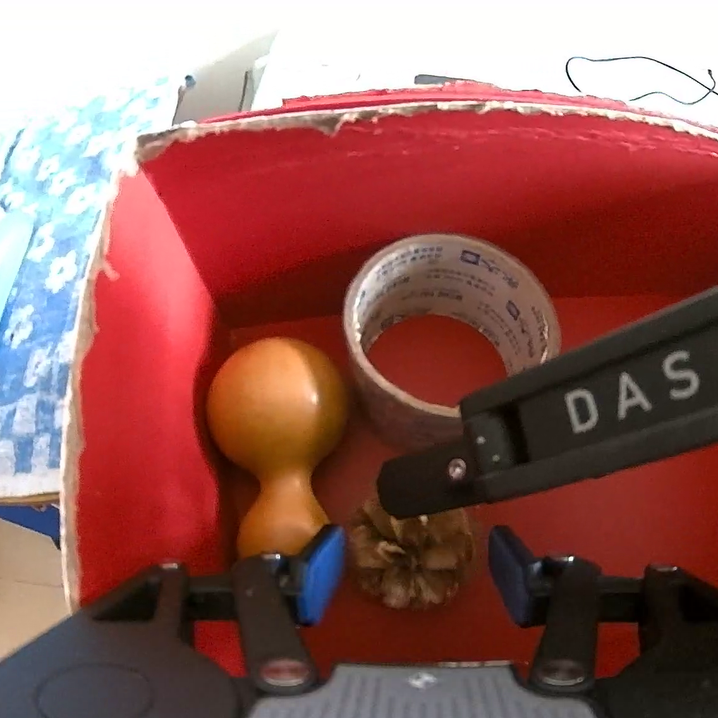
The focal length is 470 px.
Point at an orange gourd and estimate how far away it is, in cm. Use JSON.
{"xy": [276, 430], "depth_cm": 16.0}
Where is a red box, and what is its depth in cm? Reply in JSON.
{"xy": [172, 354], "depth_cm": 14.0}
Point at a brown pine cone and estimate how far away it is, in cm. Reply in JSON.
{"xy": [412, 563], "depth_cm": 15.8}
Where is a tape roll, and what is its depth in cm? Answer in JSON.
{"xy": [450, 329], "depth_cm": 23.3}
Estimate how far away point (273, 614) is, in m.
0.08
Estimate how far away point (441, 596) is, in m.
0.16
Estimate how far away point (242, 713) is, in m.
0.05
